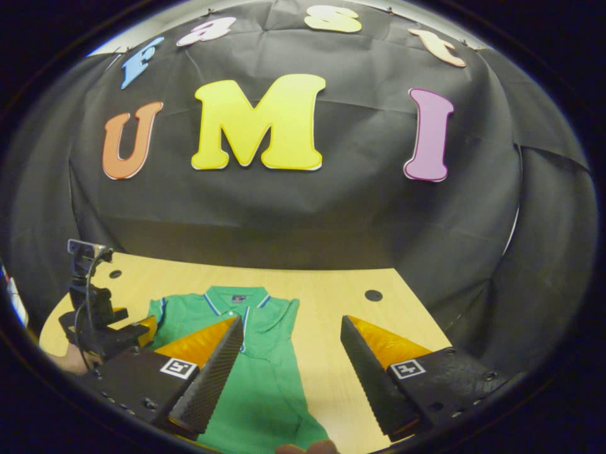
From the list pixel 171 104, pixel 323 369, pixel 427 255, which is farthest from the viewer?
pixel 427 255

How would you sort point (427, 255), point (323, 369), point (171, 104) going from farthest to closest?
point (427, 255) > point (171, 104) > point (323, 369)

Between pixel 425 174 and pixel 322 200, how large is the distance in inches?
12.15

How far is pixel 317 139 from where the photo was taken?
0.45m

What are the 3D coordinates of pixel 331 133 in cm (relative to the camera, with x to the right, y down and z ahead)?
(7.1, -26.0, 44.1)

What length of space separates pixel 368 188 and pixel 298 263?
1.072 ft

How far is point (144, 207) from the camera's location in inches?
19.20

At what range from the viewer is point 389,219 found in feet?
1.78

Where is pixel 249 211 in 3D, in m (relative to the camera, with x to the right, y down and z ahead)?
(-0.140, -0.046, 0.512)

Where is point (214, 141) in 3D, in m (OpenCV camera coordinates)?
(-0.225, -0.255, 0.444)

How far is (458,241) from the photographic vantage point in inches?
20.72

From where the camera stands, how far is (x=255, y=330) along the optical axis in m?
0.37

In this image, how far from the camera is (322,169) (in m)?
0.47

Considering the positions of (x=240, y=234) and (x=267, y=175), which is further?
(x=240, y=234)

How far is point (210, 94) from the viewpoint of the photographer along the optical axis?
0.39 meters

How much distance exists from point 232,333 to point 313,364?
0.30 meters

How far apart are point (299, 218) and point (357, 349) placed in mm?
442

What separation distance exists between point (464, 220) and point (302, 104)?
2.061 ft

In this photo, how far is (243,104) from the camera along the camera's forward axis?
0.41m

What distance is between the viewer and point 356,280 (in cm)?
59.1

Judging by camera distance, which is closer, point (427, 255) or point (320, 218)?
point (320, 218)

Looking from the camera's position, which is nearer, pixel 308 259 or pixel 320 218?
pixel 320 218

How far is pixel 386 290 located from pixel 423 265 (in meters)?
0.18
